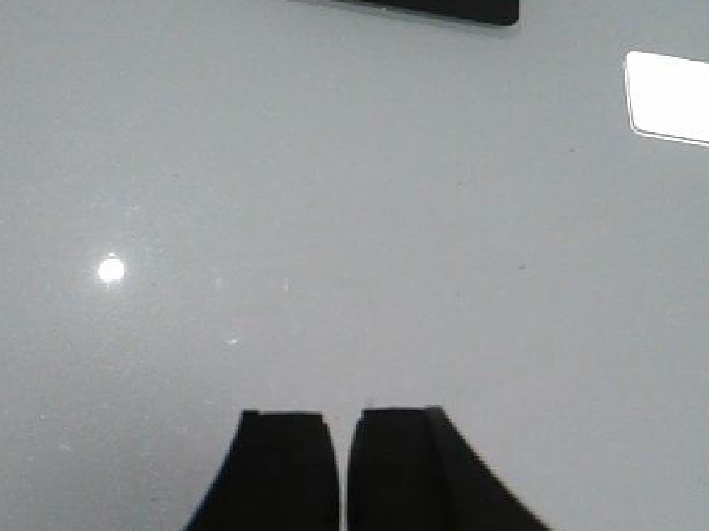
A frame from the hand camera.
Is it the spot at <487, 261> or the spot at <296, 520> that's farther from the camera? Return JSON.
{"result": "spot at <487, 261>"}
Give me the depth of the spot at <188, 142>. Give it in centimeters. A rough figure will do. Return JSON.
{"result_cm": 38}
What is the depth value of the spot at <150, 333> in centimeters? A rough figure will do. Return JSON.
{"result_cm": 32}
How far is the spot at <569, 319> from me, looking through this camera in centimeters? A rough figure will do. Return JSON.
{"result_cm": 35}
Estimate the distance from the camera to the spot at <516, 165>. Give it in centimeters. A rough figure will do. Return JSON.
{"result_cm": 40}
